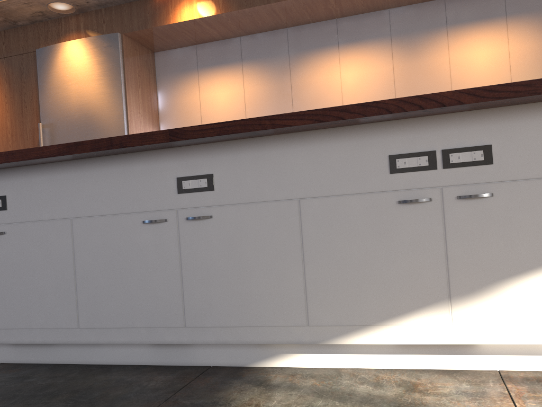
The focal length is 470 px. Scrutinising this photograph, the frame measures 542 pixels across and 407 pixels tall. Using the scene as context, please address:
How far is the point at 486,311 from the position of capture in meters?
1.60

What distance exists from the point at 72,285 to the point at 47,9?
3499 millimetres

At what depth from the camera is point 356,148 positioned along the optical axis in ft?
5.64

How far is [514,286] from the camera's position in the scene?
5.19 feet

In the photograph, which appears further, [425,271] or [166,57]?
[166,57]

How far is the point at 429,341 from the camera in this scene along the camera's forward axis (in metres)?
1.66

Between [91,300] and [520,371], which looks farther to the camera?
[91,300]

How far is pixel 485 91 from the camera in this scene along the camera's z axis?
1490 mm

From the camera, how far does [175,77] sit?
487 centimetres

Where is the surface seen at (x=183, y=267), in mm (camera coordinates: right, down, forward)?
(-436, 220, 1911)

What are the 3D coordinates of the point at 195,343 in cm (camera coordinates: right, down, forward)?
(-39, 52, 190)

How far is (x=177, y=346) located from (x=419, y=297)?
3.37ft

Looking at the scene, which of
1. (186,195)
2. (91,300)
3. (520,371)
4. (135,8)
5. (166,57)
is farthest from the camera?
(166,57)

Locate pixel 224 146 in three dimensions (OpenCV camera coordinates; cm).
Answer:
(-26, -27, 186)

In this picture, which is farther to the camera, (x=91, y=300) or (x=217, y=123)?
(x=91, y=300)

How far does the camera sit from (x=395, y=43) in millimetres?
4270

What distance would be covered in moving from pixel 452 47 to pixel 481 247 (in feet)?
10.1

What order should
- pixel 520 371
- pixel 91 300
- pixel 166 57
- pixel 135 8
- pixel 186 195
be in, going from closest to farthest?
pixel 520 371 → pixel 186 195 → pixel 91 300 → pixel 135 8 → pixel 166 57

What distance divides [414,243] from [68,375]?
151cm

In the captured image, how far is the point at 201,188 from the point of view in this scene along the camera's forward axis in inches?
74.2

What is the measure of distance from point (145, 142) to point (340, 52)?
305cm

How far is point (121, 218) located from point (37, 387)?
2.39 feet

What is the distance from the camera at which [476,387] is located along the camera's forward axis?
1.51 meters
